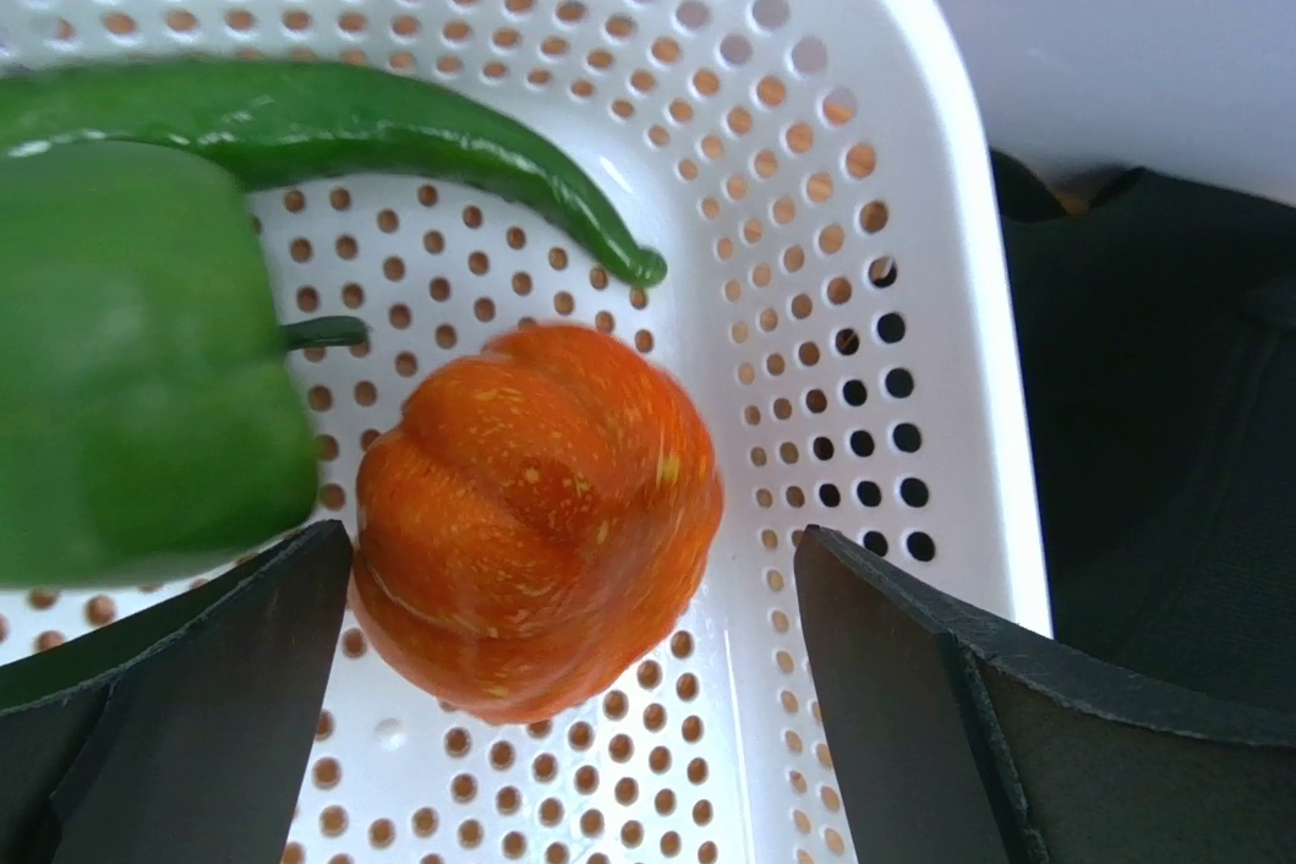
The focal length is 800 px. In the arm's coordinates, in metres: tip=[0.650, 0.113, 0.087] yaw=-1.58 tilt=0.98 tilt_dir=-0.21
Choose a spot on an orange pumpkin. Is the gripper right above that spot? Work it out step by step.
Orange pumpkin: pixel (537, 515)
Going straight down, the gripper lands at: (572, 549)
Error right in the picture ≈ -0.010 m
Error up in the picture ≈ 0.007 m
Picture right, in the arm's axes = (cos(yaw), sin(yaw)) = (cos(-1.58), sin(-1.58)) = (-0.009, -1.000)
Picture up, in the arm's axes = (-sin(yaw), cos(yaw)) = (1.000, -0.009)
Move = error right · picture right + error up · picture up = -0.010 · (-0.009, -1.000) + 0.007 · (1.000, -0.009) = (0.007, 0.010) m
New position = tip + move = (0.650, 0.113) + (0.007, 0.010) = (0.657, 0.123) m
Distance to move = √(0.007² + 0.010²) = 0.012 m
Lined up (within 0.02 m)? 0.012 < 0.02, so yes
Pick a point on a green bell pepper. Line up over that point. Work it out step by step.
Green bell pepper: pixel (22, 367)
Going straight down, the gripper lands at: (572, 549)
Error right in the picture ≈ -0.088 m
Error up in the picture ≈ 0.027 m
Picture right, in the arm's axes = (cos(yaw), sin(yaw)) = (cos(-1.58), sin(-1.58)) = (-0.009, -1.000)
Picture up, in the arm's axes = (-sin(yaw), cos(yaw)) = (1.000, -0.009)
Move = error right · picture right + error up · picture up = -0.088 · (-0.009, -1.000) + 0.027 · (1.000, -0.009) = (0.028, 0.088) m
New position = tip + move = (0.650, 0.113) + (0.028, 0.088) = (0.678, 0.201) m
Distance to move = √(0.028² + 0.088²) = 0.092 m
Lined up already (within 0.02 m)? 0.092 ≥ 0.02, so no
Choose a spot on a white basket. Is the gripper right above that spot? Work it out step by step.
White basket: pixel (885, 277)
Going straight down, the gripper lands at: (572, 549)
Error right in the picture ≈ 0.063 m
Error up in the picture ≈ 0.057 m
Picture right, in the arm's axes = (cos(yaw), sin(yaw)) = (cos(-1.58), sin(-1.58)) = (-0.009, -1.000)
Picture up, in the arm's axes = (-sin(yaw), cos(yaw)) = (1.000, -0.009)
Move = error right · picture right + error up · picture up = 0.063 · (-0.009, -1.000) + 0.057 · (1.000, -0.009) = (0.056, -0.064) m
New position = tip + move = (0.650, 0.113) + (0.056, -0.064) = (0.706, 0.049) m
Distance to move = √(0.056² + (-0.064)²) = 0.085 m
Lined up (within 0.02 m)? 0.085 ≥ 0.02, so no
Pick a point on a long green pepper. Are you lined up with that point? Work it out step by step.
Long green pepper: pixel (279, 120)
Going straight down, the gripper lands at: (572, 549)
Error right in the picture ≈ -0.057 m
Error up in the picture ≈ 0.085 m
Picture right, in the arm's axes = (cos(yaw), sin(yaw)) = (cos(-1.58), sin(-1.58)) = (-0.009, -1.000)
Picture up, in the arm's axes = (-sin(yaw), cos(yaw)) = (1.000, -0.009)
Move = error right · picture right + error up · picture up = -0.057 · (-0.009, -1.000) + 0.085 · (1.000, -0.009) = (0.086, 0.056) m
New position = tip + move = (0.650, 0.113) + (0.086, 0.056) = (0.736, 0.169) m
Distance to move = √(0.086² + 0.056²) = 0.103 m
Lined up (within 0.02 m)? 0.103 ≥ 0.02, so no
